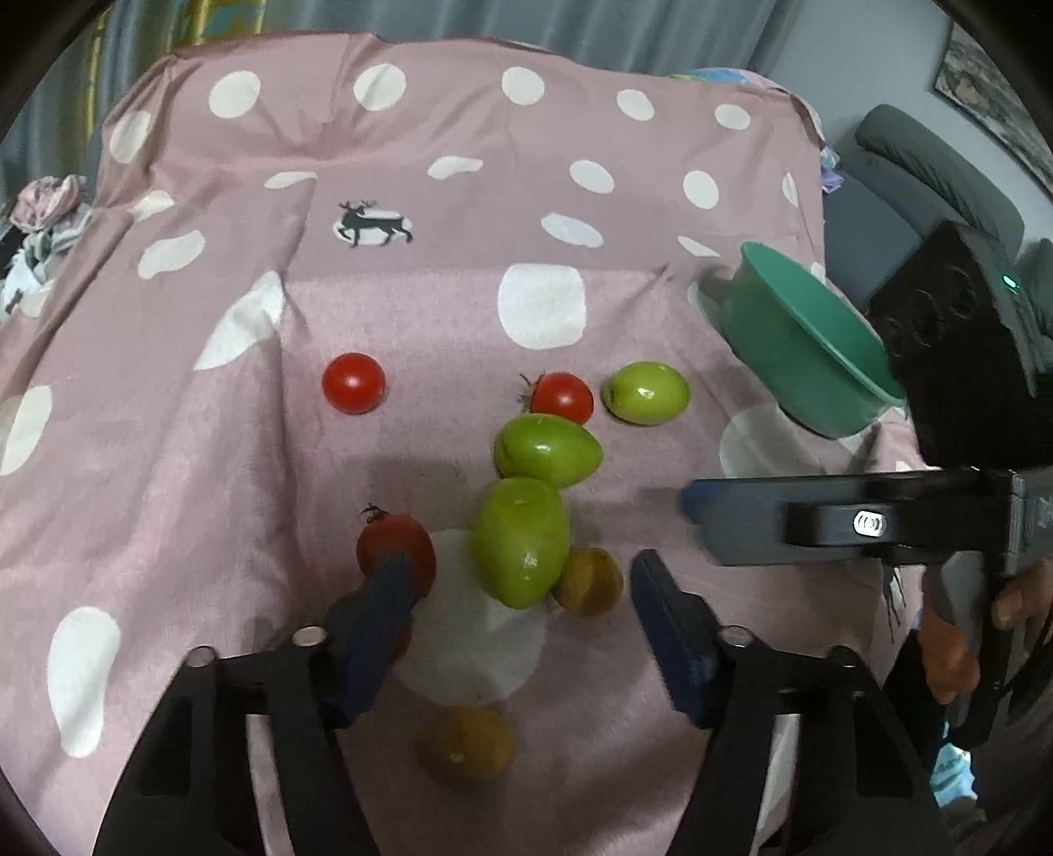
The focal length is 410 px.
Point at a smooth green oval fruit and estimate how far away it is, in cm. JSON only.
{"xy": [642, 394], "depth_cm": 20.1}
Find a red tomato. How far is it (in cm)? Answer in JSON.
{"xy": [353, 382], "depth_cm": 16.7}
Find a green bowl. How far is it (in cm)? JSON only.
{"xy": [809, 349], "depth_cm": 22.3}
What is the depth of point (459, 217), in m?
0.324
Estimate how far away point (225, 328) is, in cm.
14.7
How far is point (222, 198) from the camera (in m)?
0.271
